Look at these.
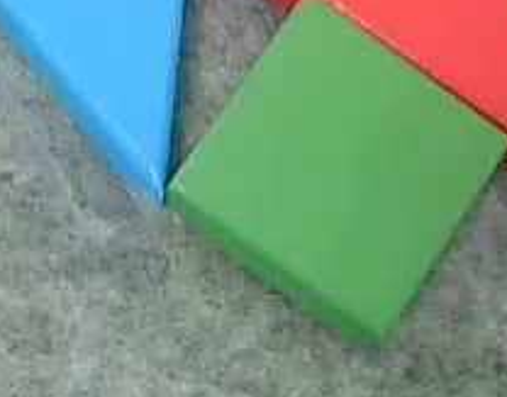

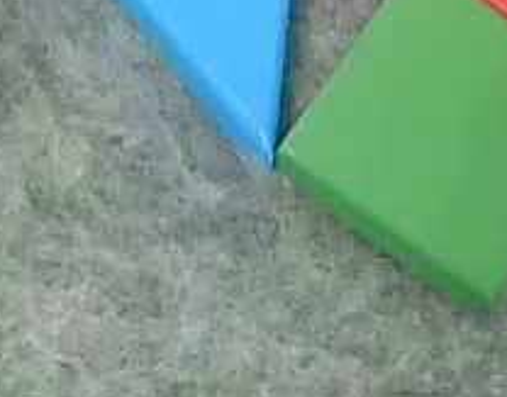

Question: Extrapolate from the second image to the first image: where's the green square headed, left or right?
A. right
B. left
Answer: B.

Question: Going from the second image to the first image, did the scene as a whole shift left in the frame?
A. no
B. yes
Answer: B.

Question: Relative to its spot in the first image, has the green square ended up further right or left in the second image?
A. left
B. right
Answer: B.

